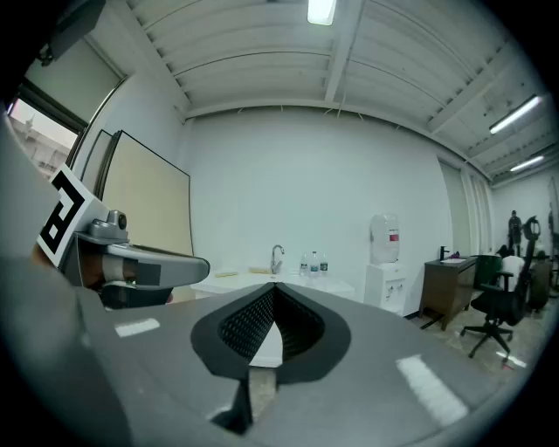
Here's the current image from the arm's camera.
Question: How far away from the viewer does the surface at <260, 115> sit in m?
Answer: 1.46

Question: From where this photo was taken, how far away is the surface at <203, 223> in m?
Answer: 1.28

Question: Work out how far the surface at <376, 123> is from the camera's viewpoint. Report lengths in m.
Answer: 1.41

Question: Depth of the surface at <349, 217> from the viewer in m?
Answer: 1.24

